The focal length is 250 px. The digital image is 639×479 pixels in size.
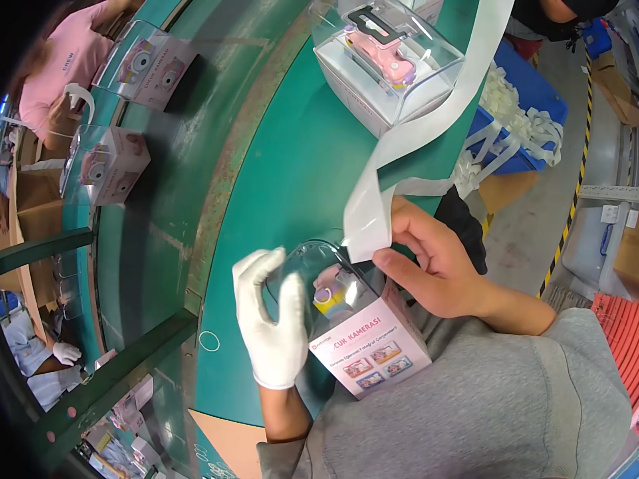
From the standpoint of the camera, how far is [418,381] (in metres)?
0.19

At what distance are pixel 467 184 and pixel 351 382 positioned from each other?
102.2cm

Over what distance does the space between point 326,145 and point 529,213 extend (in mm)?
1278

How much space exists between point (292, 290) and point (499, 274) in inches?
50.17

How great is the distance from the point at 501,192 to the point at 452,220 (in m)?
0.91

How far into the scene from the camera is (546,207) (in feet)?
3.08

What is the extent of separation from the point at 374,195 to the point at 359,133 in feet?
0.63

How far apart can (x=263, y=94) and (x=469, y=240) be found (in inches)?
17.55

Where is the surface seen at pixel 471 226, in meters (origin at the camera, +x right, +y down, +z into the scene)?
(0.294, -0.029, 0.413)

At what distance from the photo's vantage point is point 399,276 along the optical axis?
0.19 metres

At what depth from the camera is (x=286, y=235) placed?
371 millimetres

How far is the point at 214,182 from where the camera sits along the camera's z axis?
382mm

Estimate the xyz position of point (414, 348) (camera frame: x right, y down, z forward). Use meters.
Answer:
(0.093, 0.109, 0.214)

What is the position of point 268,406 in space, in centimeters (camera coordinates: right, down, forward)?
(-7.0, 20.3, 24.8)

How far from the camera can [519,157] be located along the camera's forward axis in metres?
0.64

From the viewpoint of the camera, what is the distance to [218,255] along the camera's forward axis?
398mm

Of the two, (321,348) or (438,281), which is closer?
(438,281)

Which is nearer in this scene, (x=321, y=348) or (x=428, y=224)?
(x=428, y=224)

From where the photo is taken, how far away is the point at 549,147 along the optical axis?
591 mm

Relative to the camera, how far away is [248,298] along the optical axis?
0.21 m
